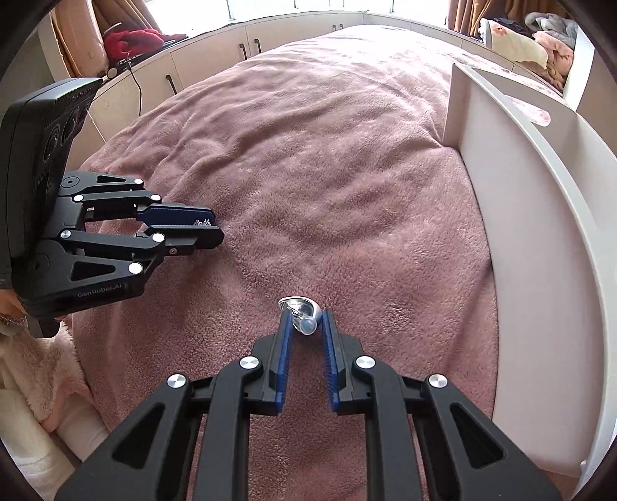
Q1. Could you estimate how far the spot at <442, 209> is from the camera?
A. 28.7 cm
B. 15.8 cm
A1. B

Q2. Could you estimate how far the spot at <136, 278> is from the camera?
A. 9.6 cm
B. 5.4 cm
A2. A

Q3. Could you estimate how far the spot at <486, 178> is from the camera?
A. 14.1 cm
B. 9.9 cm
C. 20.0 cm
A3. A

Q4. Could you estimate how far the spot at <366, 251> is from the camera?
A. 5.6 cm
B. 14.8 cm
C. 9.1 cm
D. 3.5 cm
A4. B

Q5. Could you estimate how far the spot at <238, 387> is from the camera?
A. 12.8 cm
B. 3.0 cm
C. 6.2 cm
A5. C

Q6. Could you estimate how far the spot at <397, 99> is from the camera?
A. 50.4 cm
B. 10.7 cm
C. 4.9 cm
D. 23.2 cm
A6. D

